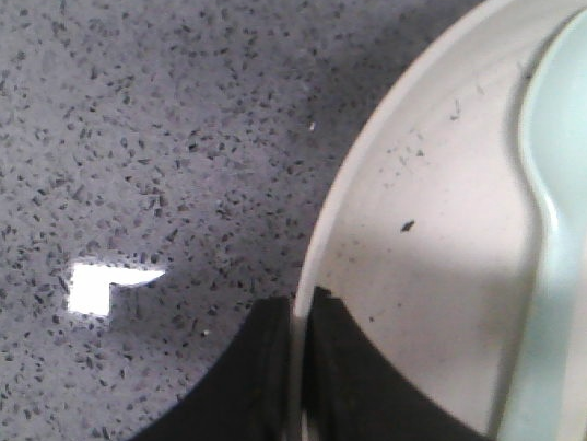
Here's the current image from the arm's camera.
Point to the pale blue-green spoon. -> x=564, y=181
If I'm looking through this camera, how far away is the spot at x=83, y=212? Tell me briefly. -> The spot at x=83, y=212 sits about 160 mm away.
